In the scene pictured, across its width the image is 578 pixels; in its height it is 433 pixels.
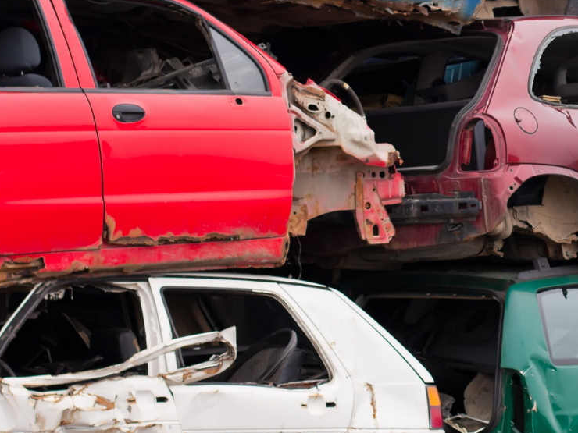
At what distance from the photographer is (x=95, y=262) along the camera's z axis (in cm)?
469

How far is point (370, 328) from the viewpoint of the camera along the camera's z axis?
15.9 feet

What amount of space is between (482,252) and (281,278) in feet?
5.02

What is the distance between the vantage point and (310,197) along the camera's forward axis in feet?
18.0

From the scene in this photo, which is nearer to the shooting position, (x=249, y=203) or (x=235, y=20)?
(x=249, y=203)

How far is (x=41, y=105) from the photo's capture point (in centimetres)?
454

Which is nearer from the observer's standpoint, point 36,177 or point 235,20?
point 36,177

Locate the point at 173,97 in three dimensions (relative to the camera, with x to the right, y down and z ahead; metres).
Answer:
(-0.47, -0.49, 4.92)

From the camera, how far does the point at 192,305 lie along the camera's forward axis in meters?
5.40

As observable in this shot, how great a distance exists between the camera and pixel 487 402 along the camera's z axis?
5543 millimetres

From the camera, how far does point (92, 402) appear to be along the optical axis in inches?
158

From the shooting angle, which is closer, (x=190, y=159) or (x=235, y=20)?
(x=190, y=159)

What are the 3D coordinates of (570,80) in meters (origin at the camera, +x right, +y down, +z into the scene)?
(1.54, -0.75, 6.35)

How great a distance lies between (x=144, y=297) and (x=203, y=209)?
66 centimetres

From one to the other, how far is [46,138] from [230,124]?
2.70 feet

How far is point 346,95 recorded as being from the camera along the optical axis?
6.79 metres

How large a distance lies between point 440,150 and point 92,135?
2031mm

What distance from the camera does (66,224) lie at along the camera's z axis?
4569mm

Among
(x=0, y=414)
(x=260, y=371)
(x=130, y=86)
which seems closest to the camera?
(x=0, y=414)

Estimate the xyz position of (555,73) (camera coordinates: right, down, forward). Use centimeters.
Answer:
(144, -77, 626)

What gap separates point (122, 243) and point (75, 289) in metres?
0.25

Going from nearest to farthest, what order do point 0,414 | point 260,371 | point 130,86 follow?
point 0,414
point 260,371
point 130,86

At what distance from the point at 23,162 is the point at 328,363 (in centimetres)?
139
